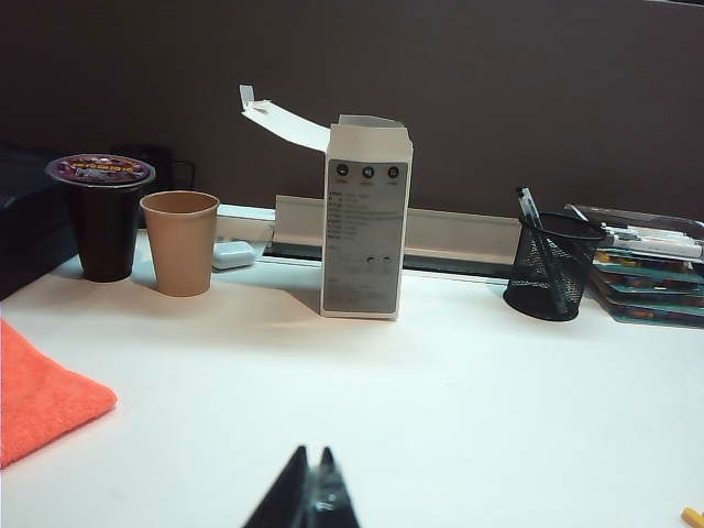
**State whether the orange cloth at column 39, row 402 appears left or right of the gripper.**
left

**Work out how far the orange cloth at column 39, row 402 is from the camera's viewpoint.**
34.2 cm

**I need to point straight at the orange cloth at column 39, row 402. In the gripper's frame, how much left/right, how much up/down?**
left by 21.2 cm / down by 16.8 cm

